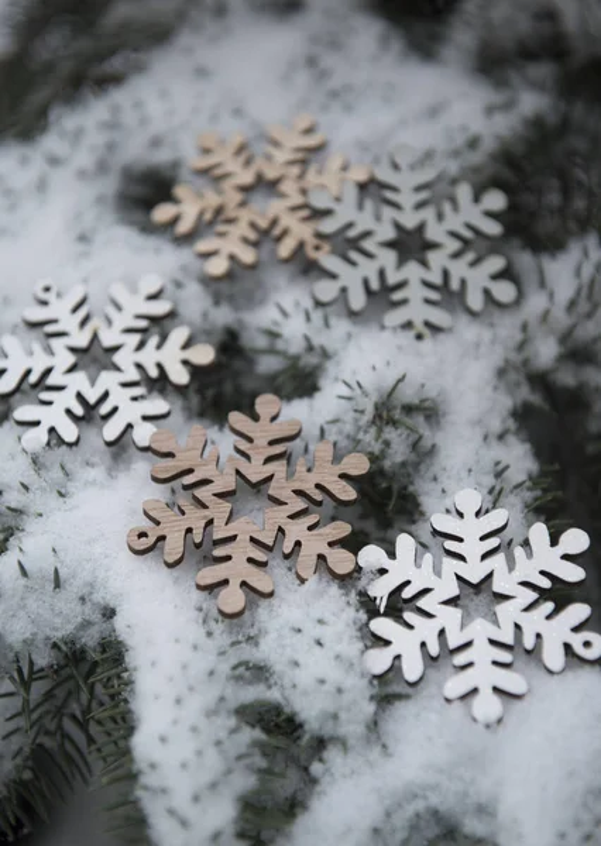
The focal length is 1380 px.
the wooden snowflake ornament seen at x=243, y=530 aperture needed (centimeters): 3
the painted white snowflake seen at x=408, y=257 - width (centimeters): 4
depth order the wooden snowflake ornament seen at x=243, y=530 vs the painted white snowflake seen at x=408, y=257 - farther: painted white snowflake
